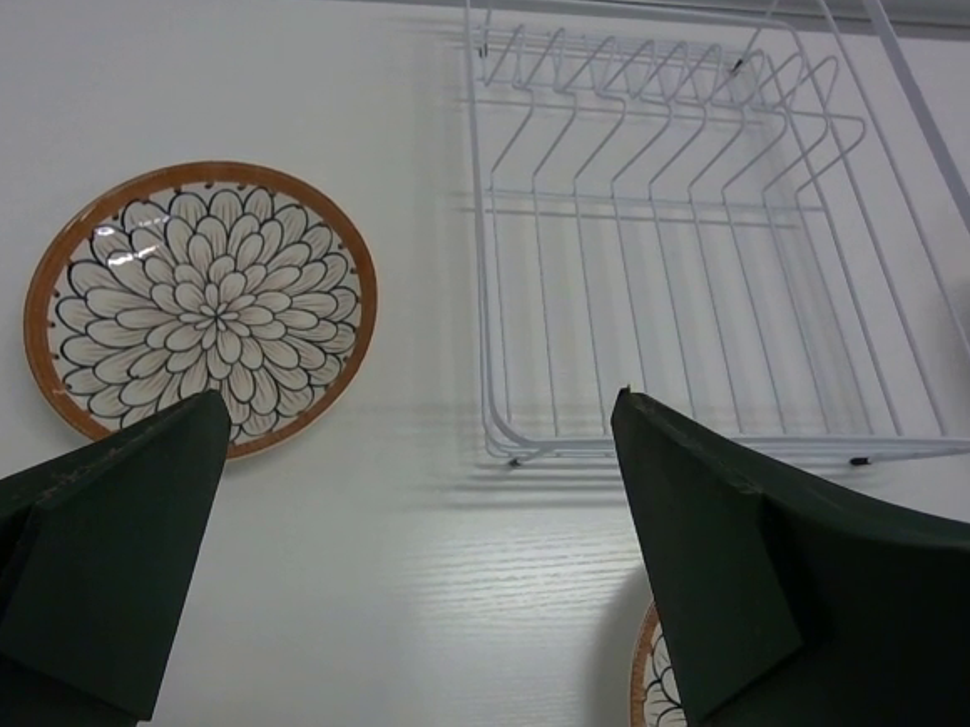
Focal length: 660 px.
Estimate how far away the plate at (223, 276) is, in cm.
39.2
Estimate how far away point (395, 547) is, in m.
0.372
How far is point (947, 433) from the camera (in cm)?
45.1
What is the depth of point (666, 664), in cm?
34.5
